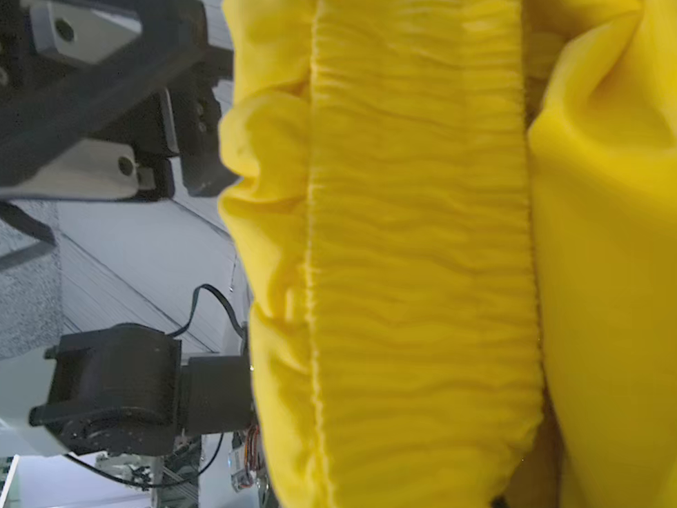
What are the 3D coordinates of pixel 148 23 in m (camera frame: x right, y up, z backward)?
(-0.053, 0.064, -0.150)

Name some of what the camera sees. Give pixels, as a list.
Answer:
- waistband (415,229)

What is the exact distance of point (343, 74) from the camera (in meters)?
0.088

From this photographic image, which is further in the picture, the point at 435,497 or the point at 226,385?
the point at 226,385

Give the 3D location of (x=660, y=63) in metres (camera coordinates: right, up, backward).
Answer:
(0.054, 0.030, -0.067)

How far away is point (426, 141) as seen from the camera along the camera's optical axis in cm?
8.4

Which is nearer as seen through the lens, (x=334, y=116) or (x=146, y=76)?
(x=334, y=116)

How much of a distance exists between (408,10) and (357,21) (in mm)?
10

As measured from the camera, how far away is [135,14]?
0.153 m

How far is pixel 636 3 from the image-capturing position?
0.243ft

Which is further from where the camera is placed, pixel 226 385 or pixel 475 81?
pixel 226 385

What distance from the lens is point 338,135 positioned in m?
0.086

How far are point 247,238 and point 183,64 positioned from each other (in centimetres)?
8.3

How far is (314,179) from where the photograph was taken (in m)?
0.086

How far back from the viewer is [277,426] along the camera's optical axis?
9.4cm

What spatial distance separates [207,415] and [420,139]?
0.389m

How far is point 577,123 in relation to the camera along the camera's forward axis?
7.1 cm
